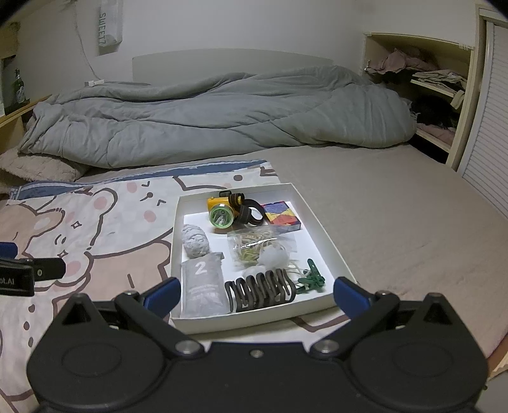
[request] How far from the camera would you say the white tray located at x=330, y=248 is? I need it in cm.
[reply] 40.0
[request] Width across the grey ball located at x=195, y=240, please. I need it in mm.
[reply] 47
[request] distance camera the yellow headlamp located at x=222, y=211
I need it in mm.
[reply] 464
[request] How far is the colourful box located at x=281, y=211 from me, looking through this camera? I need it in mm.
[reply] 519
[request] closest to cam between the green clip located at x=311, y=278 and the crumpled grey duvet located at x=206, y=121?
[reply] green clip
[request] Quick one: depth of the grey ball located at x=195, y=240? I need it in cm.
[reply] 41.1
